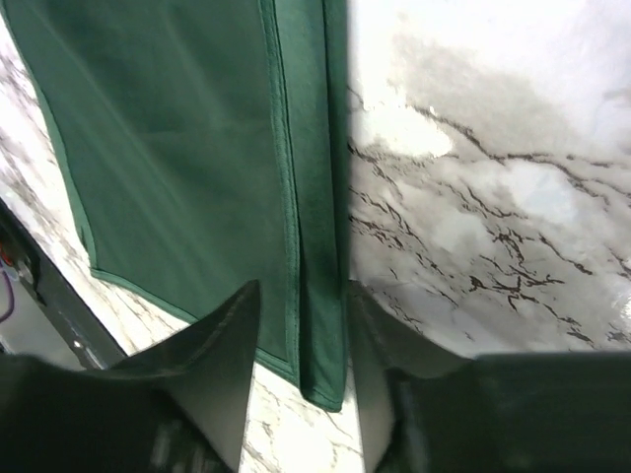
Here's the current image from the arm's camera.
- Report the depth value at point (119, 347).
- Approx. 374 mm
- What's the camera's distance to point (312, 287)?
- Approx. 162 mm
- From the camera, how far is point (571, 128)?
- Approx. 94 mm
